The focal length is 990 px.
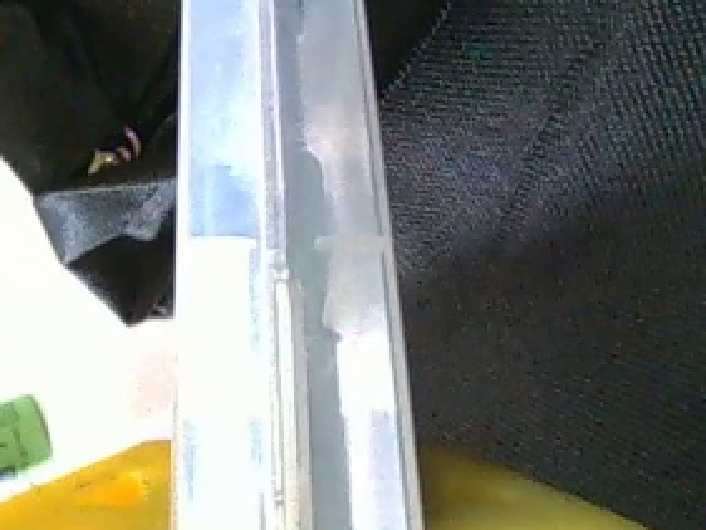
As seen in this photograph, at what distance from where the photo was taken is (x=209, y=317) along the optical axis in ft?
0.249

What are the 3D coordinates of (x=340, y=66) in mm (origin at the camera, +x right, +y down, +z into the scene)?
(-1, -18, 90)

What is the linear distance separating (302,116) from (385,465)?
0.105 feet

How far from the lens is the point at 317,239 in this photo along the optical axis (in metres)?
0.079

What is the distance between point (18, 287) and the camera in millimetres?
538

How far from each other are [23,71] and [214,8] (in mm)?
108

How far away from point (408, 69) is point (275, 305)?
0.090m

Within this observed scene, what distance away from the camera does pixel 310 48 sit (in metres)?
0.091

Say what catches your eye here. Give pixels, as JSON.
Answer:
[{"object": "clear case", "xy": [280, 167]}]

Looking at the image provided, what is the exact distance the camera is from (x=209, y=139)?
8.4 centimetres

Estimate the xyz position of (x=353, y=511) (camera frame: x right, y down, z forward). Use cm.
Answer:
(0.0, 1.6, 6.8)

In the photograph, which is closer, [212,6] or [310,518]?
[310,518]

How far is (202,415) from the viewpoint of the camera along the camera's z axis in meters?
0.072

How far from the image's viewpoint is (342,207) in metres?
0.082

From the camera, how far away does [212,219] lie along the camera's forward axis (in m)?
0.080

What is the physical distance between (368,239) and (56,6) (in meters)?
0.121
